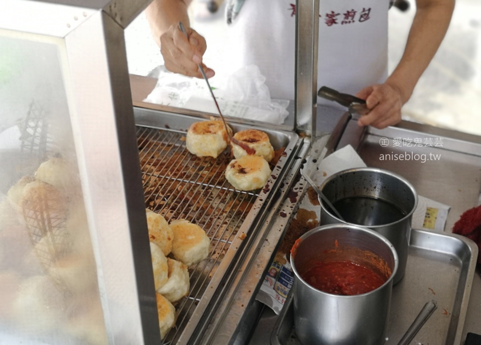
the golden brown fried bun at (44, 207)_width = 64 millimetres
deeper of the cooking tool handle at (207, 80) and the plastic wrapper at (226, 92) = The plastic wrapper
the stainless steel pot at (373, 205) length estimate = 150 millimetres
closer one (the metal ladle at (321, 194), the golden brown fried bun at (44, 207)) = The golden brown fried bun
